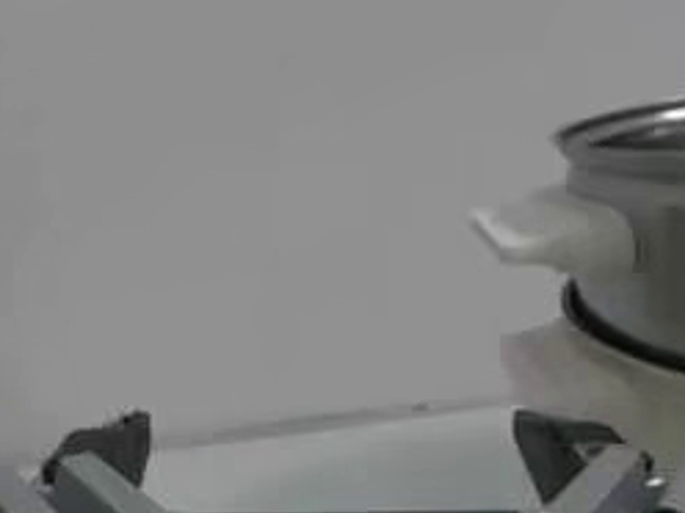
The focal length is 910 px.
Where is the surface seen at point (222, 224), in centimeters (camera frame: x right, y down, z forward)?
(-8.9, -2.3, 65.9)

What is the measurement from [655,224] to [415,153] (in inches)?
13.93

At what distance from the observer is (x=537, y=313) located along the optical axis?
0.680 meters

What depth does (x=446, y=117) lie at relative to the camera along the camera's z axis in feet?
2.130

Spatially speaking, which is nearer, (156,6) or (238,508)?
(238,508)

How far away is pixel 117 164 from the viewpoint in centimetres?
64.9

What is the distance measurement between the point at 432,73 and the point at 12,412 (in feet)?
1.320

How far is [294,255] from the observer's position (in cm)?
66.5

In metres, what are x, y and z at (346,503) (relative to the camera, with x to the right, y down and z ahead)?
(0.002, 0.150, 0.563)

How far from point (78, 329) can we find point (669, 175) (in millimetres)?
487

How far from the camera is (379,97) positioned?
645 mm

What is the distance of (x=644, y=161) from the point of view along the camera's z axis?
0.306m

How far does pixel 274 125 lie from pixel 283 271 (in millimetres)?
107

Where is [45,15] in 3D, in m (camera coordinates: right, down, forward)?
(-0.212, -0.172, 0.628)

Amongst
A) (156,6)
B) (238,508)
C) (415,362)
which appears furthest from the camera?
(415,362)

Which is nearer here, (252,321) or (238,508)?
(238,508)

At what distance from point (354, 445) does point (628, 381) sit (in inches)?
13.29

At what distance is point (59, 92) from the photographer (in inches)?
25.11

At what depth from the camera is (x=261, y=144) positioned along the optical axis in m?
0.650

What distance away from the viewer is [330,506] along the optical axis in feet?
1.841

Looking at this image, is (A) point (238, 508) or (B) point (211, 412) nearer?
(A) point (238, 508)

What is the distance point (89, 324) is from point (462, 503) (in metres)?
0.302

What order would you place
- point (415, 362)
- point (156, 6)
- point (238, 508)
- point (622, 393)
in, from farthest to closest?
point (415, 362), point (156, 6), point (238, 508), point (622, 393)
